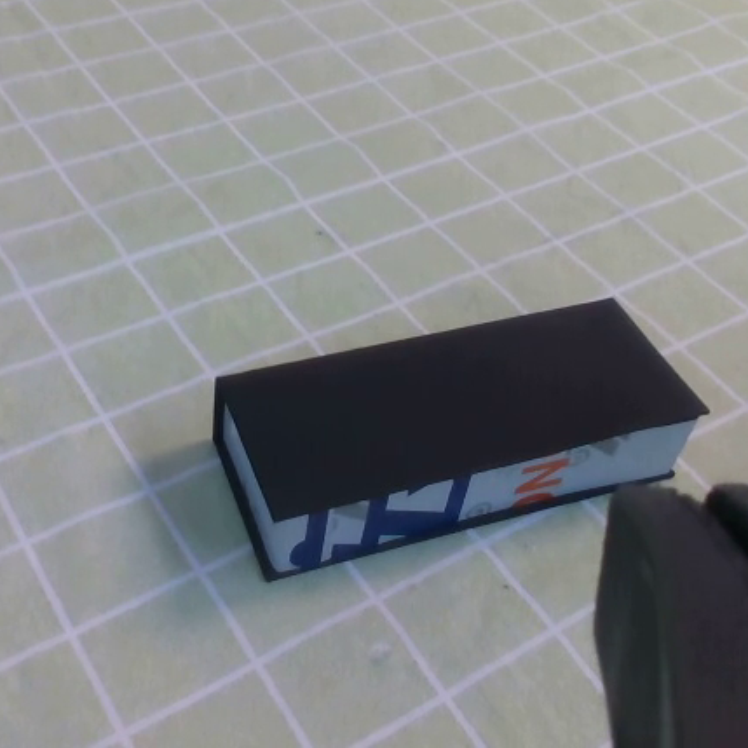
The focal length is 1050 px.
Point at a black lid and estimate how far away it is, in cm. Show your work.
Position in the image: (363, 424)
Opposite edges: (246, 449), (656, 352)
Apparent span = √((656 − 246)² + (449 − 352)²) = 421 px
Physical span ≈ 16.2 cm
Distance from the camera = focal length × physical span / apparent span = 1050 × 16.2 / 421 = 40.4 cm
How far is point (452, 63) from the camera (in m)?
0.616
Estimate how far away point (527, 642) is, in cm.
35.9
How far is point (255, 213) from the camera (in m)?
0.510
